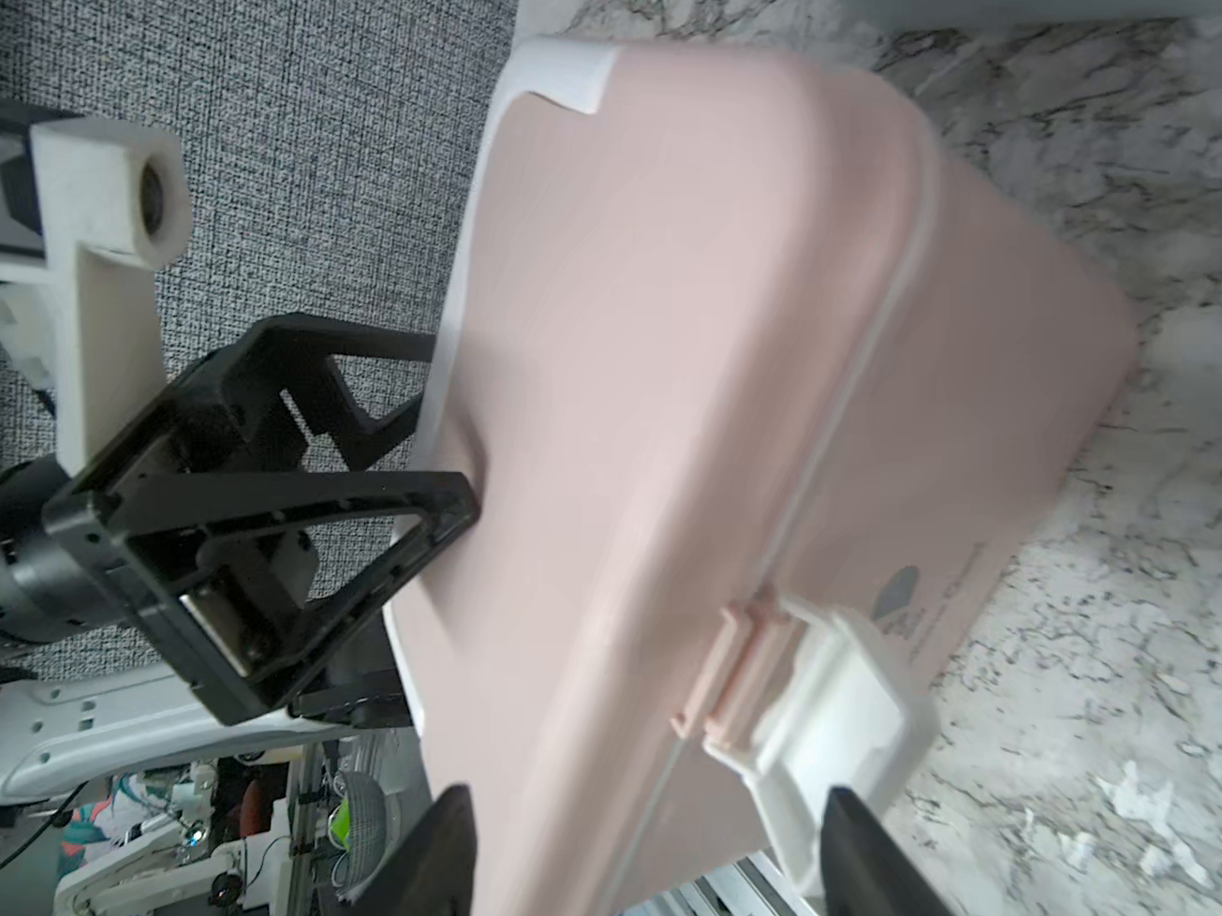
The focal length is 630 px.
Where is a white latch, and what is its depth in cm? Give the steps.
Position in the image: (843, 731)
Edge pixels: (755, 804), (884, 639)
Apparent size = sqrt((884 - 755)**2 + (804 - 639)**2) = 209 px
Real size ~ 4.1 cm
Distance from the camera = focal length * real size / apparent size = 630 * 4.1 / 209 = 12.4 cm
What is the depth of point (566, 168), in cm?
15.1
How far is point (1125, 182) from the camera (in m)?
0.194
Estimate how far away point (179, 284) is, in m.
0.576
